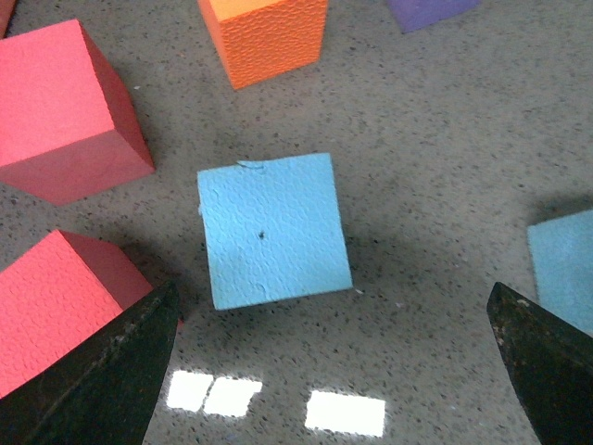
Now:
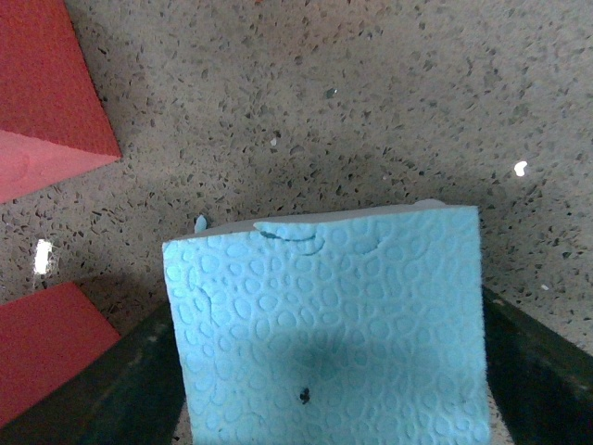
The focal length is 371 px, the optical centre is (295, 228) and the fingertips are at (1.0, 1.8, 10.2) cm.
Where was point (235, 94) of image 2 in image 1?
[223, 136]
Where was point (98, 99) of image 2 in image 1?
[143, 139]
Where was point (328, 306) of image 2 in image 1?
[270, 195]
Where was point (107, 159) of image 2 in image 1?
[148, 170]
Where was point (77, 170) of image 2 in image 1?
[129, 176]
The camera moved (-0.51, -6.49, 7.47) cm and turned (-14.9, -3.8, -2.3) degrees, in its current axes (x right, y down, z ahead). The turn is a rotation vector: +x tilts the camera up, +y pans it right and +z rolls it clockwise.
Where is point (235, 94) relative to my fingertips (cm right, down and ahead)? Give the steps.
Same point in image 1: (223, 136)
Lens distortion: small
Corrected for the turn = (223, 136) rotated by (14.9, 3.8, 2.3) degrees = (248, 23)
Shift in y = 23 - 94 = -71 px
Pixels from centre = 23 - 228 = -205 px
Depth = (focal length * move down - pixels from centre * move ahead) / shift = (371 * (-6.49) - (-205) * 7.47) / (-71) = (-2407.79 - (-1531.35)) / (-71) = -876.44 / (-71) = 12.3 cm
Right of the camera = (x - centre x) * depth / focal length = (235 - 295) * 12.3 / 371 = -2.0 cm
Down from the camera = (y - centre y) * depth / focal length = (94 - 228) * 12.3 / 371 = -4.4 cm
Offset = (right, down, depth) - fingertips = (-2.0, -4.4, 12.3) - (1.0, 1.8, 10.2) = (-3.0, -6.2, 2.1) cm
Is that point where the fingertips would close? no
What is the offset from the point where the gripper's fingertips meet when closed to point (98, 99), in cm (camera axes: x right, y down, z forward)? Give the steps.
Same point in image 1: (143, 139)
Lens distortion: small
Corrected for the turn = (143, 139) rotated by (14.9, 3.8, 2.3) degrees = (163, 25)
Shift in y = 25 - 99 = -74 px
Pixels from centre = 25 - 228 = -203 px
Depth = (focal length * move down - pixels from centre * move ahead) / shift = (371 * (-6.49) - (-203) * 7.47) / (-74) = (-2407.79 - (-1516.41)) / (-74) = -891.38 / (-74) = 12.0 cm
Right of the camera = (x - centre x) * depth / focal length = (98 - 295) * 12.0 / 371 = -6.4 cm
Down from the camera = (y - centre y) * depth / focal length = (99 - 228) * 12.0 / 371 = -4.2 cm
Offset = (right, down, depth) - fingertips = (-6.4, -4.2, 12.0) - (1.0, 1.8, 10.2) = (-7.4, -6.0, 1.8) cm
Is that point where the fingertips would close? no
